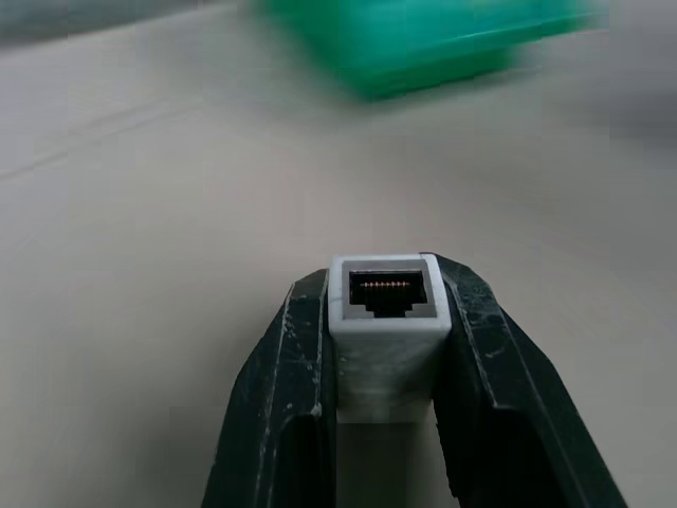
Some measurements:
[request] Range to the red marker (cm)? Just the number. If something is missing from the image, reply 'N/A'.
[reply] N/A
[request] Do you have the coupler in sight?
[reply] Yes.
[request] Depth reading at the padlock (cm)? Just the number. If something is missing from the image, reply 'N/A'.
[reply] N/A
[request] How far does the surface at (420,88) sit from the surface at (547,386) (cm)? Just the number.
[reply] 15.0
